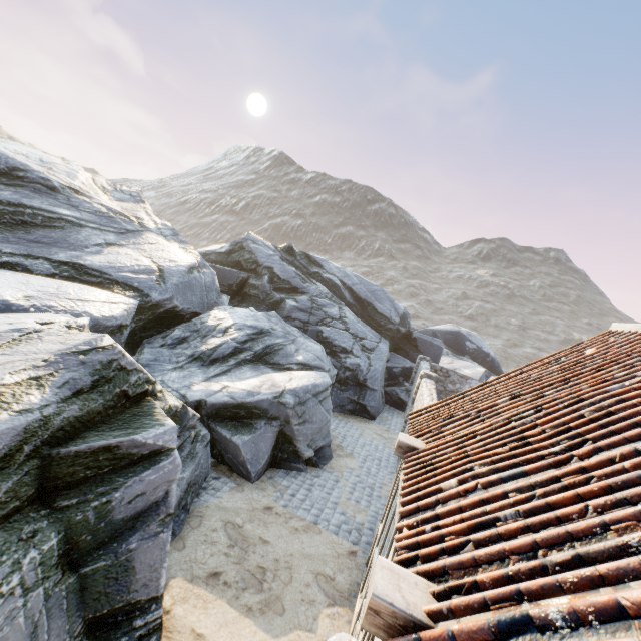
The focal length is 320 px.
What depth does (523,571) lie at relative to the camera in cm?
210

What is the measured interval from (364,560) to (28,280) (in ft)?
31.5

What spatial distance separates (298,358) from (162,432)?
7506mm

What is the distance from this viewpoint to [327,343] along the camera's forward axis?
15.8m

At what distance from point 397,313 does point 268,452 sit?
599 inches

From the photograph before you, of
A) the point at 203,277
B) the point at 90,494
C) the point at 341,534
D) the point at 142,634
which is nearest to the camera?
the point at 90,494

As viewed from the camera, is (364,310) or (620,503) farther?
(364,310)

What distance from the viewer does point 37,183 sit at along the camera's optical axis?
1077 centimetres

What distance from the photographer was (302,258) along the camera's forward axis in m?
21.1

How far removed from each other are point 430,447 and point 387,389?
13734mm

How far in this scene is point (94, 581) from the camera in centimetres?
365

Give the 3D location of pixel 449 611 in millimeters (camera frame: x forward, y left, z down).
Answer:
(2049, -823, 1860)

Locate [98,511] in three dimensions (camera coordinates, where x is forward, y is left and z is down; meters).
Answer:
(3.64, 2.52, 2.17)

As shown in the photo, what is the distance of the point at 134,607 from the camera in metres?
4.04

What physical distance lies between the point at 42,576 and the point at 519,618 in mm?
4071

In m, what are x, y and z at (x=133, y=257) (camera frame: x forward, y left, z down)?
(10.91, 6.36, -2.13)

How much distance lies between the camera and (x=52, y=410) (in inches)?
136

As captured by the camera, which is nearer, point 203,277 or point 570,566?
point 570,566

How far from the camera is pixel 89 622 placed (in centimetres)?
373

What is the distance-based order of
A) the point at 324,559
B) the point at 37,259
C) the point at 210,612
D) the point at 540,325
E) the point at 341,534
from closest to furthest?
the point at 210,612 < the point at 324,559 < the point at 341,534 < the point at 37,259 < the point at 540,325

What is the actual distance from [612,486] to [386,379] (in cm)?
1650

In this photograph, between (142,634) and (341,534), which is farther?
(341,534)

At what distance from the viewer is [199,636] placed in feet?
14.4
